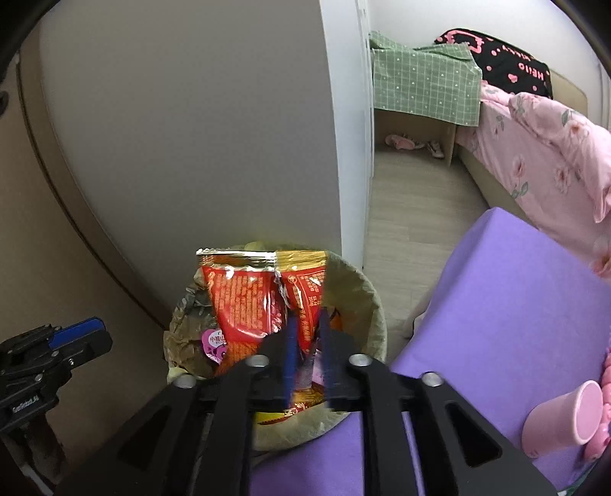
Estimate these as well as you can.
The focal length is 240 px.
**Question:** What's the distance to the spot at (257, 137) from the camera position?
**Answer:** 18.1 centimetres.

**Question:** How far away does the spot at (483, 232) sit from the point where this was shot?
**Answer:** The camera is 25.3 centimetres from the spot at (483, 232).

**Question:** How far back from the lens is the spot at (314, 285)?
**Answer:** The depth is 12.6 centimetres.

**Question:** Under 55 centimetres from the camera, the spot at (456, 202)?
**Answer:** no

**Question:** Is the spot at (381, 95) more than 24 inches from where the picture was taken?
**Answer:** yes

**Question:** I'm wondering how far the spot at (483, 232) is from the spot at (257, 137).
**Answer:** I get 30.0 centimetres.

